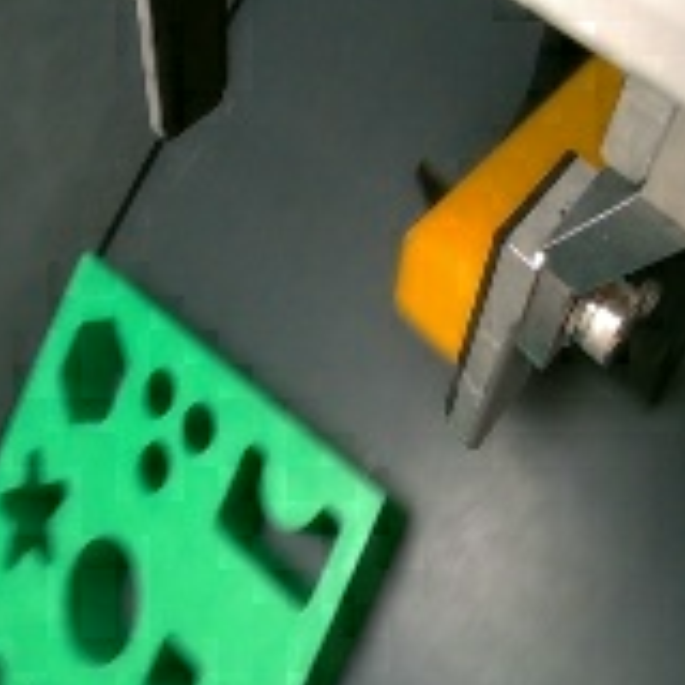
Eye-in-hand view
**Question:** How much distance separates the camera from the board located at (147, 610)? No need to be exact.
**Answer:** ~35 cm.

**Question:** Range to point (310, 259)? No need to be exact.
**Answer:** ~41 cm.

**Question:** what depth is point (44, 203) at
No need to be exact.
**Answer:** ~45 cm.

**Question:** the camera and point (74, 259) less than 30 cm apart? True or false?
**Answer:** False.

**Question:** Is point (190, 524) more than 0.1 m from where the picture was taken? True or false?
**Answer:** True.

